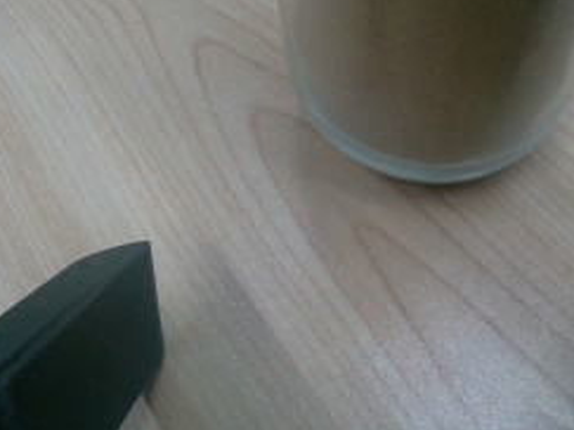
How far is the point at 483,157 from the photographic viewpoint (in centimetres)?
12.4

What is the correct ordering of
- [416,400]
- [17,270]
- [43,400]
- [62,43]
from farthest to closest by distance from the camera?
1. [62,43]
2. [17,270]
3. [416,400]
4. [43,400]

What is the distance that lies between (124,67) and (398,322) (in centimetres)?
12.0

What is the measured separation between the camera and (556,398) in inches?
4.28

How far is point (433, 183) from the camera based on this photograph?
0.436ft

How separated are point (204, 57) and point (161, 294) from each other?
0.081 m

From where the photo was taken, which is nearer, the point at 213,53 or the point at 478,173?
the point at 478,173

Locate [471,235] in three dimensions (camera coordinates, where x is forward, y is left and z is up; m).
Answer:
(0.131, -0.049, -0.005)

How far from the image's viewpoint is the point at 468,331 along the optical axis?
0.390 ft

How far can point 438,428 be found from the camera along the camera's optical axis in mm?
110

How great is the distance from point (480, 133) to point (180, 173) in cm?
8.4

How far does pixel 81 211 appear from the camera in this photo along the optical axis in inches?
5.92

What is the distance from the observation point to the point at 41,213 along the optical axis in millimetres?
152

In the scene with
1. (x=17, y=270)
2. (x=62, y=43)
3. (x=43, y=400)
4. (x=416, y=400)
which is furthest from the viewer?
(x=62, y=43)

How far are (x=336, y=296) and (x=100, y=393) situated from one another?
64 mm

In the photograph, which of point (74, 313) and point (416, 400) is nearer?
point (74, 313)

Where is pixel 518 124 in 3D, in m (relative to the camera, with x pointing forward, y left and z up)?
(0.115, -0.054, 0.021)

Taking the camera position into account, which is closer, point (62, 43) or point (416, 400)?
point (416, 400)

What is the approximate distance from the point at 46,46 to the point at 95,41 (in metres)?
0.017

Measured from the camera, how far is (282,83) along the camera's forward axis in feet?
0.537

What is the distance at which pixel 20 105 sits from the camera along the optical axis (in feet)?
0.568

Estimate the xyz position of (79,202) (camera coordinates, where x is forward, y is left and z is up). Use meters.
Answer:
(0.152, 0.057, 0.004)

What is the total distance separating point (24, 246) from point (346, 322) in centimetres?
8.8
